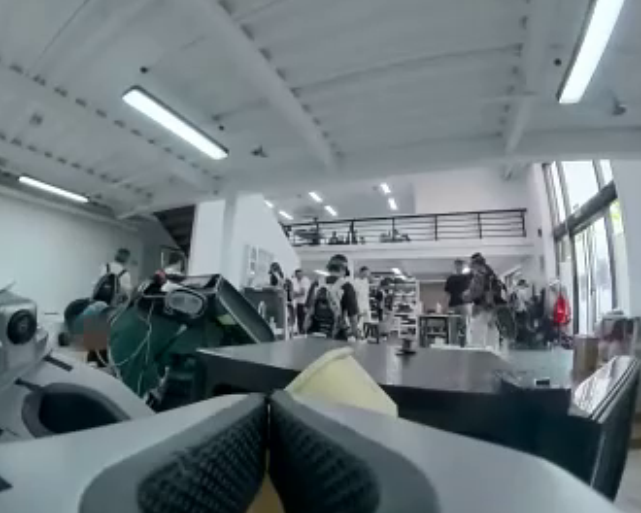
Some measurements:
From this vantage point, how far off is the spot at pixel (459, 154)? 323.5 cm.
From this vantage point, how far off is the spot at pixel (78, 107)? 235.5 cm.
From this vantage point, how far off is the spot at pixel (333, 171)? 375.1 cm.
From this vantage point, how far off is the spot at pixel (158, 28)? 164.9 cm.
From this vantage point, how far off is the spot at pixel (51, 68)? 175.0 cm.
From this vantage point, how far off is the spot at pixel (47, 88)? 197.2 cm.
